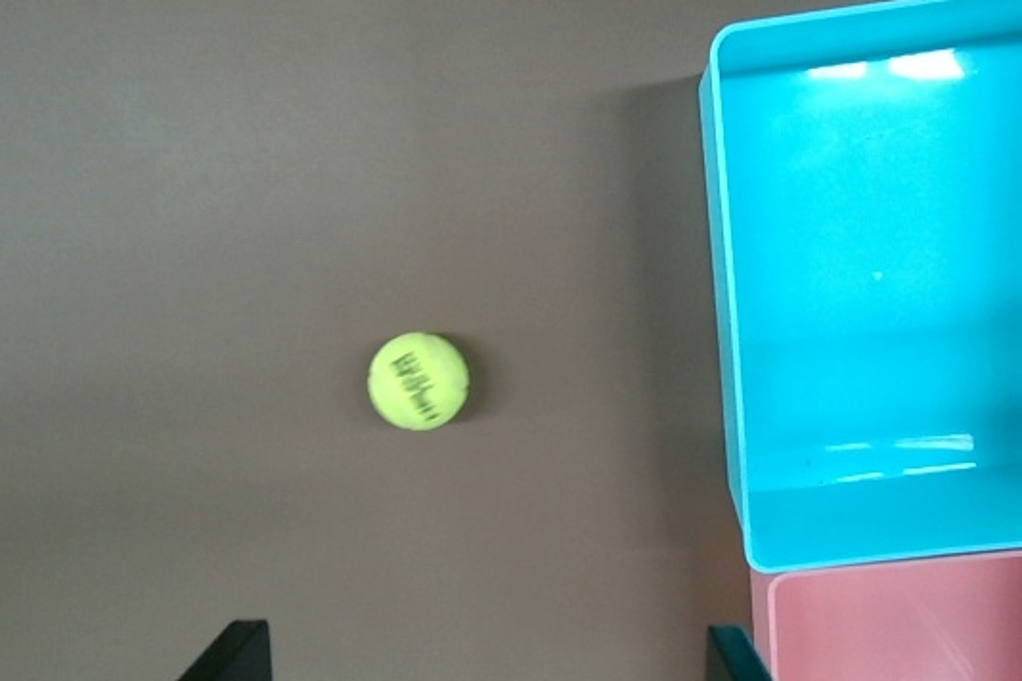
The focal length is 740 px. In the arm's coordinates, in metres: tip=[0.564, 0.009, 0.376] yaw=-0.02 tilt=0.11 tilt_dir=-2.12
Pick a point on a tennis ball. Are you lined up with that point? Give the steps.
Tennis ball: pixel (418, 370)
Going straight down, the gripper lands at: (553, 344)
Error right in the picture ≈ -0.088 m
Error up in the picture ≈ -0.008 m
Picture right, in the arm's axes = (cos(yaw), sin(yaw)) = (cos(-0.02), sin(-0.02)) = (1.000, -0.020)
Picture up, in the arm's axes = (-sin(yaw), cos(yaw)) = (0.020, 1.000)
Move = error right · picture right + error up · picture up = -0.088 · (1.000, -0.020) + (-0.008) · (0.020, 1.000) = (-0.088, -0.006) m
New position = tip + move = (0.564, 0.009) + (-0.088, -0.006) = (0.476, 0.003) m
Length of the move = √((-0.088)² + (-0.006)²) = 0.088 m
Lined up (within 0.02 m)? 0.088 ≥ 0.02, so no
